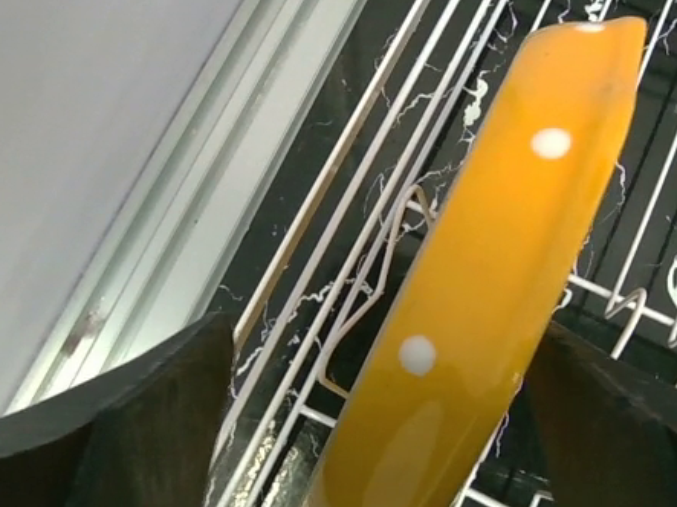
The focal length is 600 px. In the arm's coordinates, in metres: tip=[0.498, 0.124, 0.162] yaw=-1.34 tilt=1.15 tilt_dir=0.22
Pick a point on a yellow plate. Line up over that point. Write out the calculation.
Yellow plate: at (509, 251)
Going straight down, the gripper lands at: (381, 333)
Error right in the image ≈ 0.022 m
Error up in the image ≈ 0.007 m
Image right, in the arm's axes = (cos(yaw), sin(yaw)) = (cos(-1.34), sin(-1.34)) = (0.229, -0.973)
Image up, in the arm's axes = (-sin(yaw), cos(yaw)) = (0.973, 0.229)
Move = error right × image right + error up × image up = 0.022 × (0.229, -0.973) + 0.007 × (0.973, 0.229) = (0.012, -0.020) m
Goal = tip + move = (0.498, 0.124) + (0.012, -0.020) = (0.510, 0.104) m
Length of the move = √(0.012² + (-0.020)²) = 0.023 m
Lined up already (within 0.02 m)? 0.023 ≥ 0.02, so no
